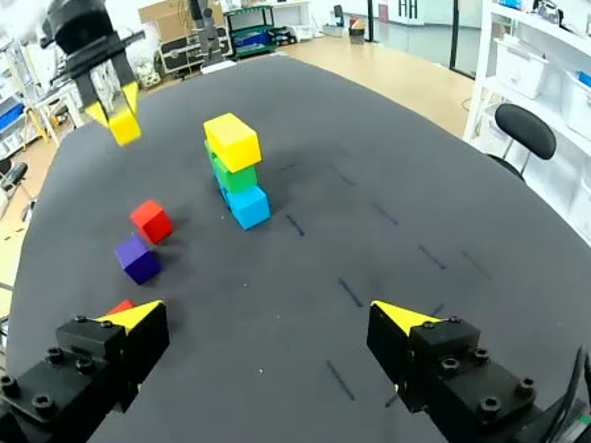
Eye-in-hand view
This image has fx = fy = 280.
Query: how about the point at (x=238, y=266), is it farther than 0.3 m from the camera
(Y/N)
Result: N
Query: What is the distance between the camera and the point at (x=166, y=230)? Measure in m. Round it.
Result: 0.27
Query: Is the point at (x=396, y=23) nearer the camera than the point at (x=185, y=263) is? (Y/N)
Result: N
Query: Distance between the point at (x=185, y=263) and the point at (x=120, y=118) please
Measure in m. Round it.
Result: 0.18
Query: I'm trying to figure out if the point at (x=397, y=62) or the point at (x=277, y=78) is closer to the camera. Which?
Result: point at (x=277, y=78)
